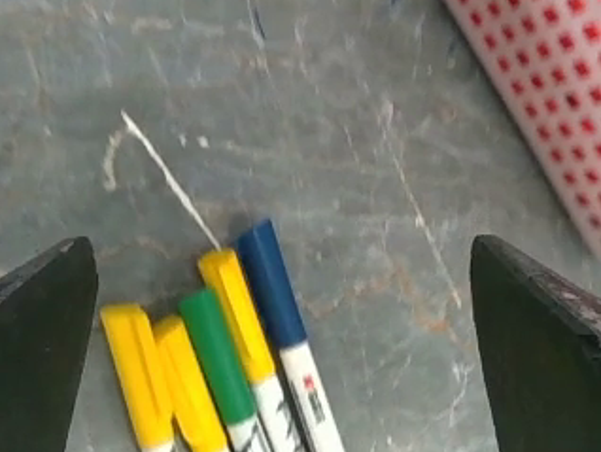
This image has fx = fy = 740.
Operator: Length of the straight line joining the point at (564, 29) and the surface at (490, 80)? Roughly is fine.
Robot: Approximately 7 centimetres.
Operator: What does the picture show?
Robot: Markers with yellow, green and blue caps lie on a worn grey surface between two dark gripper fingers, with a pale pink object patterned with red squares at the top right.
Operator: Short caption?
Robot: Capped markers on a scuffed grey surface
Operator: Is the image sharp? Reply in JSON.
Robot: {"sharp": false}
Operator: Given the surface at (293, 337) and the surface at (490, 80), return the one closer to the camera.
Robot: The surface at (293, 337).
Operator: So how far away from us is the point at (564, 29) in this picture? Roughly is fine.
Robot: Approximately 24 centimetres.
